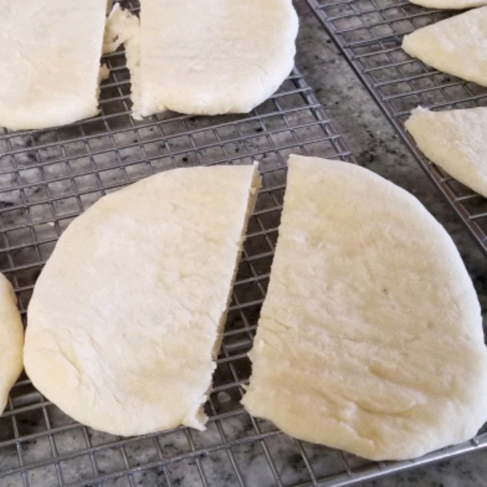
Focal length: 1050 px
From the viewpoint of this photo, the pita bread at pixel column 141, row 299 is 20.4 inches away.
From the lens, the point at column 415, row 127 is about 24.1 inches away.
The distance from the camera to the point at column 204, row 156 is 24.2 inches.
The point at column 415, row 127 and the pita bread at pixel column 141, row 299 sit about 7.9 inches from each other.
